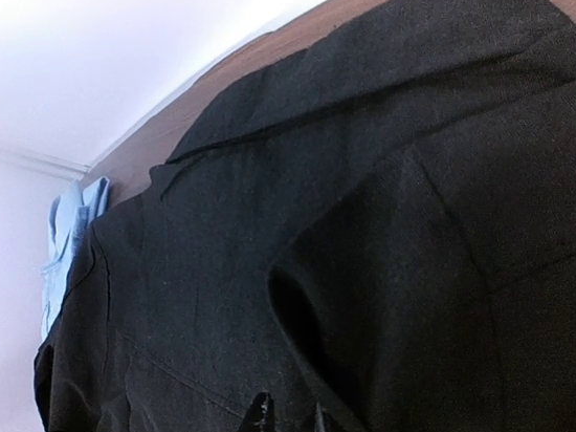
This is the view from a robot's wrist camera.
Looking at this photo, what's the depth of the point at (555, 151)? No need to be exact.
Around 0.07 m.

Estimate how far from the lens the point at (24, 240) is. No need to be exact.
Around 0.51 m.

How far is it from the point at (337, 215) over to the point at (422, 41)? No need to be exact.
Around 0.06 m.

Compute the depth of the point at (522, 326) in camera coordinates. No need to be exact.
Around 0.07 m.

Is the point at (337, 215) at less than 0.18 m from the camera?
Yes.

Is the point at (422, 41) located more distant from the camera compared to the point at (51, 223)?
No.

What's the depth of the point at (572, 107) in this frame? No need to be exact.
Around 0.07 m.

